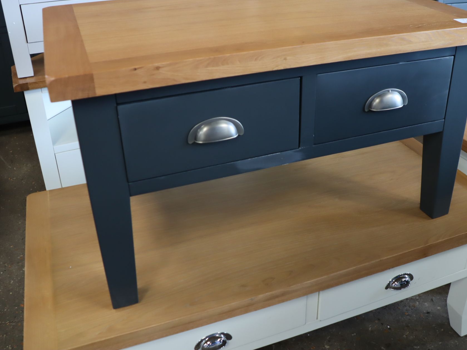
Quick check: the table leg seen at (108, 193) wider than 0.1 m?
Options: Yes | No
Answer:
No
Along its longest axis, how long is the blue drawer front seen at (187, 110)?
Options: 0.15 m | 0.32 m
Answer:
0.32 m
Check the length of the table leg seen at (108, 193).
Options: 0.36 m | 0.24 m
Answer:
0.36 m
